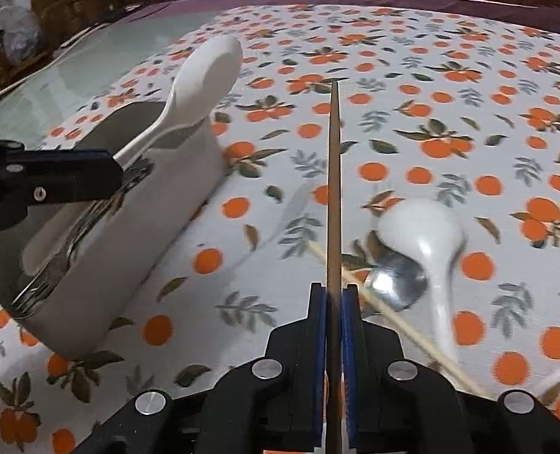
is the spot at (514, 225) more distant from the lens than the spot at (267, 46)
Answer yes or no. No.
Tell me the distance between the camera and the spot at (283, 398). 7.5 centimetres.
Please verify whether the lens is less than 200 centimetres from the spot at (131, 41). Answer yes or no. Yes.
Check whether the distance from the camera to the spot at (227, 349) is below 30 centimetres. Answer yes or no. Yes.
I want to know how far the spot at (517, 222) is from the camera. 20.9 centimetres.
Calculate the distance from the spot at (227, 349) to the spot at (267, 46). 43.4 centimetres.
What's the depth to the spot at (540, 246)? 19.3 centimetres.
Distance between the spot at (131, 41) and the spot at (540, 246) please 83.0 centimetres.
